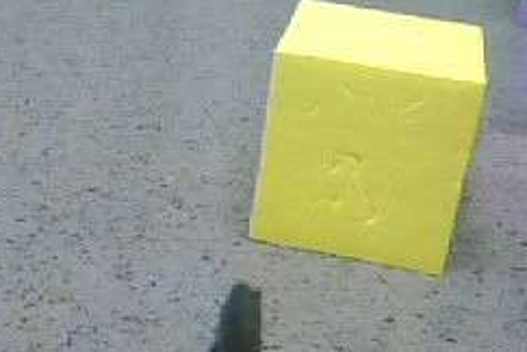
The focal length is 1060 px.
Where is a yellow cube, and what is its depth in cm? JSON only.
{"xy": [369, 133], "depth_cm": 30.6}
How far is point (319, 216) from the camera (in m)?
0.32
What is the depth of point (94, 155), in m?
0.37
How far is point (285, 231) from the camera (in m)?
0.32
